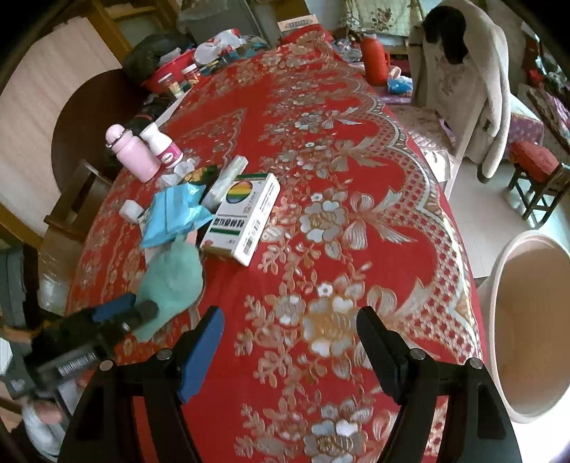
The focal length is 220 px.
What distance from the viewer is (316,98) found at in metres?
0.35

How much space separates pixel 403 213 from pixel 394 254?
4.6 cm

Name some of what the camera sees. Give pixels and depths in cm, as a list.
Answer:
- red floral tablecloth [356,150]: 24.7 cm

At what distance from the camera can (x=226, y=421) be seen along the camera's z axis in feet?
0.50

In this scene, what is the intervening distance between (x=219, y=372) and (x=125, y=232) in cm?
35.5

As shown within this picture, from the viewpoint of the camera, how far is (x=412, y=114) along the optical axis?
65.1 centimetres

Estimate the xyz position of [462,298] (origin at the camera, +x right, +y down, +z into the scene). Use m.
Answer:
(0.146, 0.038, 0.137)

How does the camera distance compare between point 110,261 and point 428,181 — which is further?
point 110,261

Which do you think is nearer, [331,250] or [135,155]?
[331,250]

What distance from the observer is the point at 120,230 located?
1.222ft

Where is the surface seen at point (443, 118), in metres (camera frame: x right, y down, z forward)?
(0.618, -0.530, 0.575)

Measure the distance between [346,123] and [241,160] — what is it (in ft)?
0.56

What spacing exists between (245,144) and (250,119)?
0.10 m

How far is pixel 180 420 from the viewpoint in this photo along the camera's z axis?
0.04 meters

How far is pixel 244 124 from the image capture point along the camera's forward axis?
38.0cm

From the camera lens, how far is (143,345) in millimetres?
218

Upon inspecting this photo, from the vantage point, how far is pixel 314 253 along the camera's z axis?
7.94 inches

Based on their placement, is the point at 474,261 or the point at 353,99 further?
the point at 474,261
